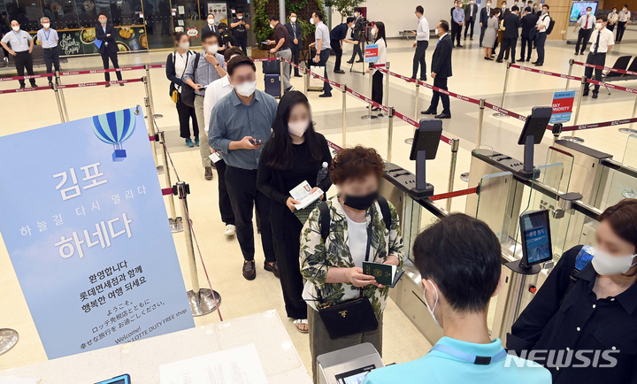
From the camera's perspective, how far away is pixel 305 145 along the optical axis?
114 inches

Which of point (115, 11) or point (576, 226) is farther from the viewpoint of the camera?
point (115, 11)

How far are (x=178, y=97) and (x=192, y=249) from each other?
3.64 meters

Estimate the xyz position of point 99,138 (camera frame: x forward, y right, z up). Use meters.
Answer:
(2.13, -0.99, 0.24)

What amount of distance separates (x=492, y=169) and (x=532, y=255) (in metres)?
2.02

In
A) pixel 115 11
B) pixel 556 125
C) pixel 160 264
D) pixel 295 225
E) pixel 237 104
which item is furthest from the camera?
pixel 115 11

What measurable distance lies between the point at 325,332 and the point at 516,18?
1308cm

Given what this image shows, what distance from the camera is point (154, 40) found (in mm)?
17625

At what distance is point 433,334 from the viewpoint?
3.17 metres

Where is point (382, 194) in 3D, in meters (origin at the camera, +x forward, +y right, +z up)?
(3.61, 0.49, -0.02)

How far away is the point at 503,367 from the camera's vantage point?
1.09 m

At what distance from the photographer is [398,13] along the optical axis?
20.3 metres

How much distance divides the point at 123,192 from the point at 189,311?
854 millimetres

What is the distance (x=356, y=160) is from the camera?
2111mm

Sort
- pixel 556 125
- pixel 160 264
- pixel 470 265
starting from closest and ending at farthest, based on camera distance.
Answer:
pixel 470 265 < pixel 160 264 < pixel 556 125

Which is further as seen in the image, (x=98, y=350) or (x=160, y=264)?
(x=160, y=264)

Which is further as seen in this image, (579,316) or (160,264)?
(160,264)

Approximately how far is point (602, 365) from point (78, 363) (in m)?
1.93

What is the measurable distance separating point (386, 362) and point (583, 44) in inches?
665

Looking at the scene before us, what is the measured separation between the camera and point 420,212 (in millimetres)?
3236

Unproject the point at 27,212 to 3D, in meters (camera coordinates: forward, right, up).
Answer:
(1.99, -1.23, -0.09)

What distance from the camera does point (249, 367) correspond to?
1.68 m

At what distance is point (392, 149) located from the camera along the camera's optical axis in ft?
22.8
